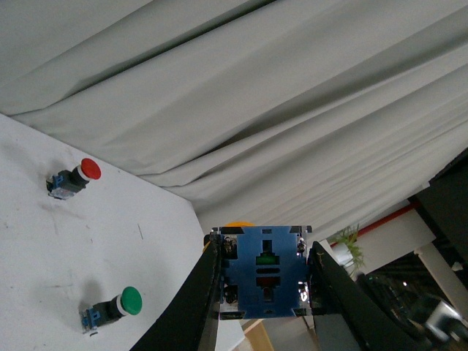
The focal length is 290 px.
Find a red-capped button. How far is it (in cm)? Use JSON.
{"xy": [90, 167], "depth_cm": 45.2}
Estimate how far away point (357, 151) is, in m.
1.010
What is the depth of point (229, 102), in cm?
59.8
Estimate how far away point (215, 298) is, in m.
0.076
